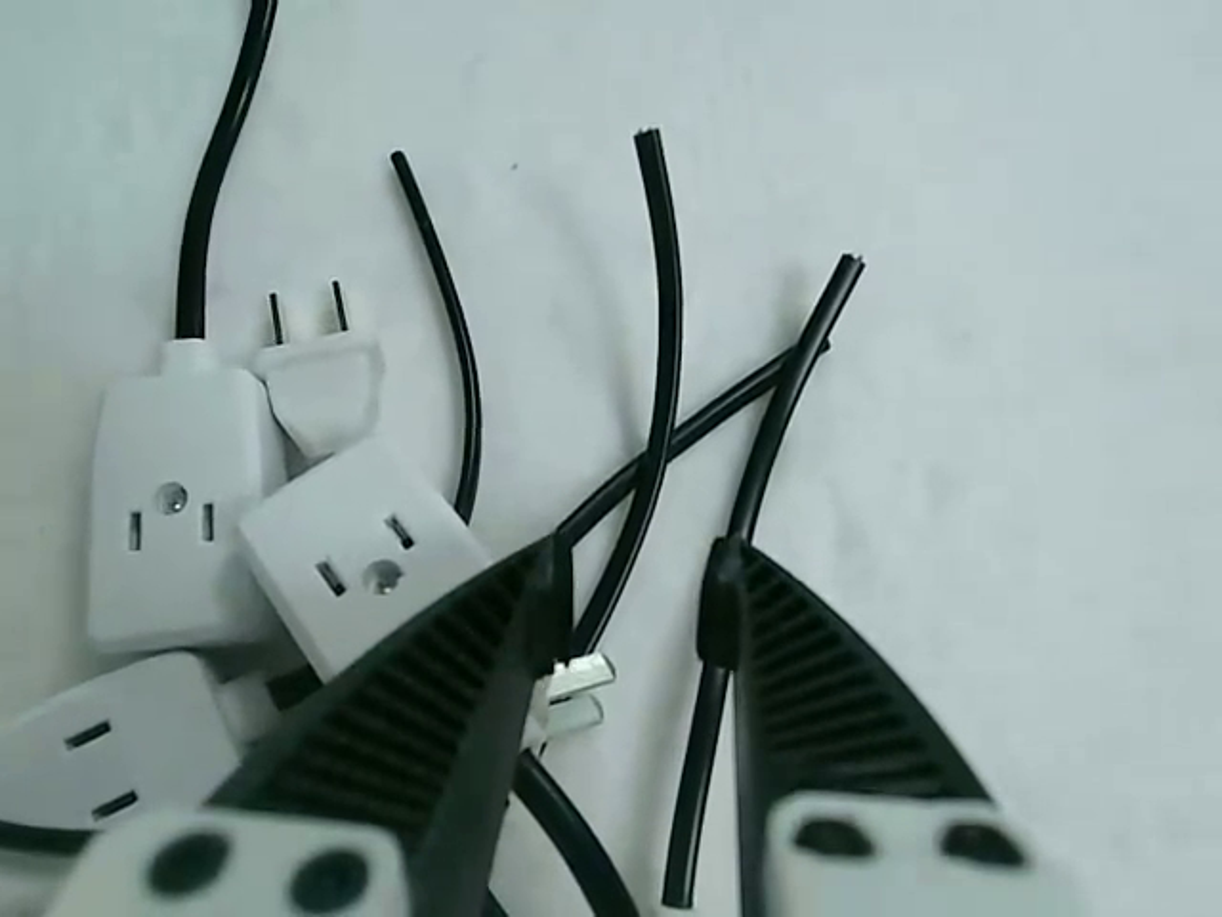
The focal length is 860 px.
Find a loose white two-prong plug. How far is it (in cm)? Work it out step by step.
Location: (321, 383)
Opposite edges: (268, 390), (373, 338)
Size in pixels = √((373 − 268)² + (390 − 338)²) = 117 px
Real size ≈ 2.2 cm
Distance from the camera = focal length × real size / size in pixels = 860 × 2.2 / 117 = 16.2 cm
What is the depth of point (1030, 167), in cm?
20.7
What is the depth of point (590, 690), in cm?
16.6
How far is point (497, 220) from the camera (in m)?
0.193
